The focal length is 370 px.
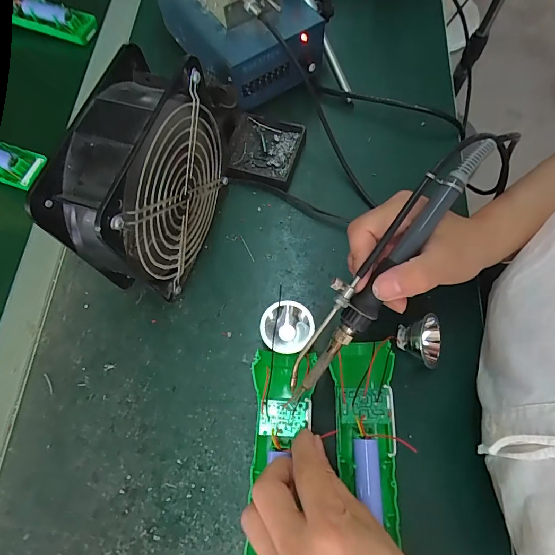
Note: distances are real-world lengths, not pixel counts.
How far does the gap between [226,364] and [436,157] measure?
34.1 centimetres

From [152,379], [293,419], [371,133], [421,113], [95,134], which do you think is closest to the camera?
[95,134]

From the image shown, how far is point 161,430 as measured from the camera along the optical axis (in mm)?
304

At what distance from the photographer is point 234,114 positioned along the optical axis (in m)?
0.361

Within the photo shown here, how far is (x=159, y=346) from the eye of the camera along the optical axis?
327mm

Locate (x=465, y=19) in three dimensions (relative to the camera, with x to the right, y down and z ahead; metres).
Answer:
(0.440, -0.603, 0.875)

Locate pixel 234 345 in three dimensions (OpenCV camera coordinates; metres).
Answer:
(-0.037, 0.059, 0.328)

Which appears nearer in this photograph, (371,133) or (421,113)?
(421,113)

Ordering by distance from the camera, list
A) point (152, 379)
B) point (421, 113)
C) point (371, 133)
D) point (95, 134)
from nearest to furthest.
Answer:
point (95, 134) → point (152, 379) → point (421, 113) → point (371, 133)

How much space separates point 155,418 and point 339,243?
0.741 ft

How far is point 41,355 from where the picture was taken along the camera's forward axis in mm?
321

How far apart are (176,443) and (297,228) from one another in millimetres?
218

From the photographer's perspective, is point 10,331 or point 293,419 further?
point 10,331

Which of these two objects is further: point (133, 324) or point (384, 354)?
point (133, 324)

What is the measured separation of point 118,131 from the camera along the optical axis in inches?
8.81

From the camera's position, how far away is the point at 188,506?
28.5cm

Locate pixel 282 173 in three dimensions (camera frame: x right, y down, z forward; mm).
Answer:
(4, -104, 372)

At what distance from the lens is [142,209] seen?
0.782 ft

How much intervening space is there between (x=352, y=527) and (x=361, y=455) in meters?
0.071

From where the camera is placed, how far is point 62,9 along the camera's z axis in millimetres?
395

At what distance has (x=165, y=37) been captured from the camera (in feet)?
1.309

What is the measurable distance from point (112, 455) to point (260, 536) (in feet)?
0.480

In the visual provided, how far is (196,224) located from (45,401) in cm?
19.2
